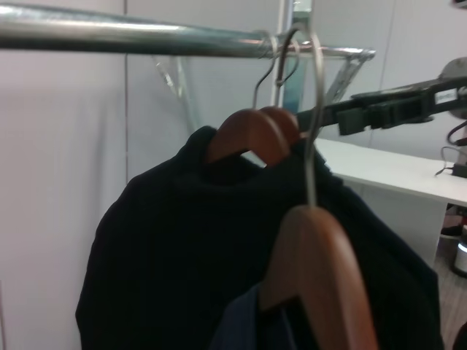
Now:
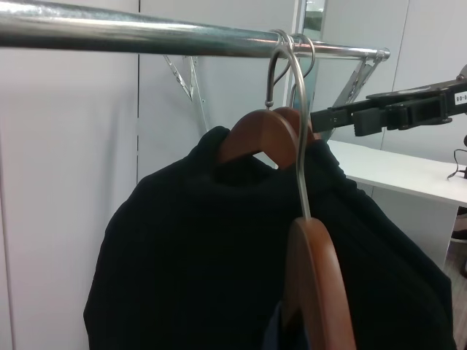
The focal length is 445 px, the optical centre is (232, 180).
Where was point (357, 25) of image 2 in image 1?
[344, 25]
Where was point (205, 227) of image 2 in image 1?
[194, 227]
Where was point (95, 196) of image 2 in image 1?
[84, 198]
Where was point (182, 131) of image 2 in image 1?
[171, 132]
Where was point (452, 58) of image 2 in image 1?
[437, 56]
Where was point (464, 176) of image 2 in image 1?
[452, 173]
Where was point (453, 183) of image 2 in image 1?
[441, 180]
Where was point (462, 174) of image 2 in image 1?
[450, 171]
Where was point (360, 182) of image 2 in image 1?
[348, 180]
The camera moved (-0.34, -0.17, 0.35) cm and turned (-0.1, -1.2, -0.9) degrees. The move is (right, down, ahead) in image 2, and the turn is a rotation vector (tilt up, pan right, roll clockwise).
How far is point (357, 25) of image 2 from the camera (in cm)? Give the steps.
Same point in image 1: (344, 25)
Lens distortion: small
Without the rotation = (344, 25) rotated by (0.1, 1.2, 0.9) degrees = (356, 25)
Shift in x = 356 − 357 = -1 px, too small to triangulate
Depth ≈ 219.0 cm
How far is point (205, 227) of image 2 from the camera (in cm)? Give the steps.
Same point in image 1: (194, 227)
Lens distortion: small
Without the rotation = (194, 227) rotated by (0.1, 1.2, 0.9) degrees = (203, 226)
Shift in x = 203 − 205 = -2 px, too small to triangulate
Depth ≈ 48.1 cm
